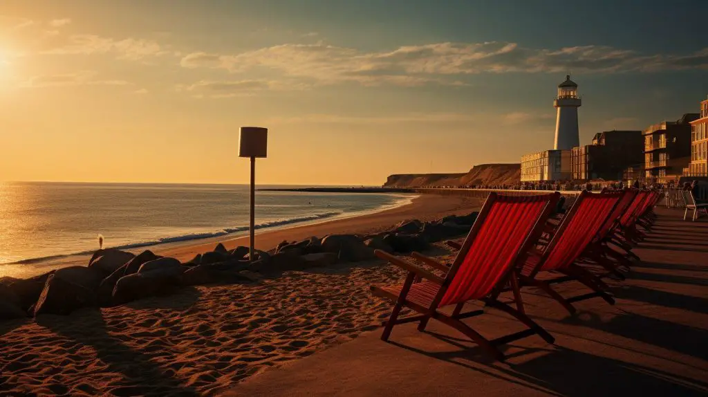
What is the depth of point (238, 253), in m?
9.953
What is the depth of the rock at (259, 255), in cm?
843.0
